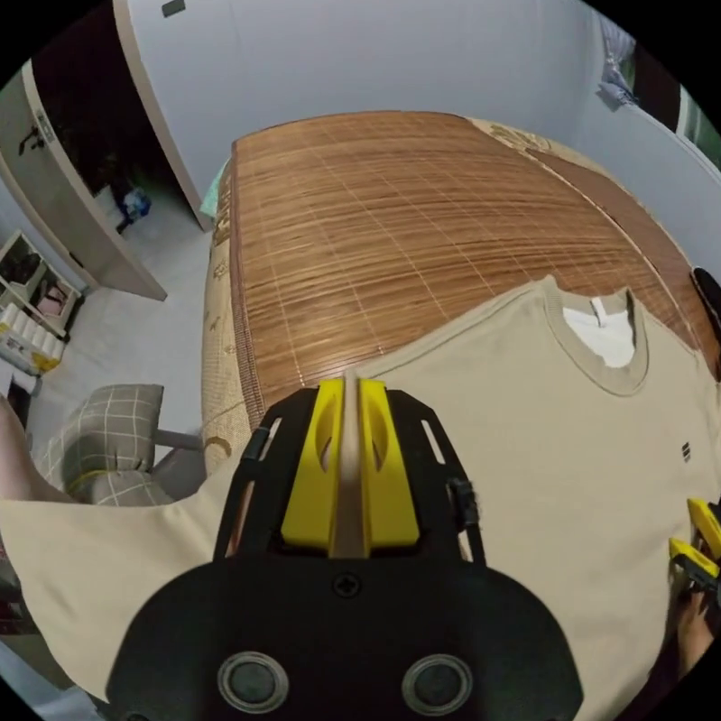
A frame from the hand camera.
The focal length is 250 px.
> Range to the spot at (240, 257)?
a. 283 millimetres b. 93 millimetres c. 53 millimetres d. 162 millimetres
a. 283 millimetres
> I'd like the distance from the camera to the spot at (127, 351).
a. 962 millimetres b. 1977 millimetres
a. 962 millimetres
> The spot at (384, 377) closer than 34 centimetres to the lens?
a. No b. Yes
b. Yes
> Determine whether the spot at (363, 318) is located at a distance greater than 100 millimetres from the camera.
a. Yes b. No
a. Yes
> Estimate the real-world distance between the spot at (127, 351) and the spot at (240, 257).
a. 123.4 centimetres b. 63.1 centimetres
a. 123.4 centimetres
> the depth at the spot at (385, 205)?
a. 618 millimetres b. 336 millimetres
b. 336 millimetres
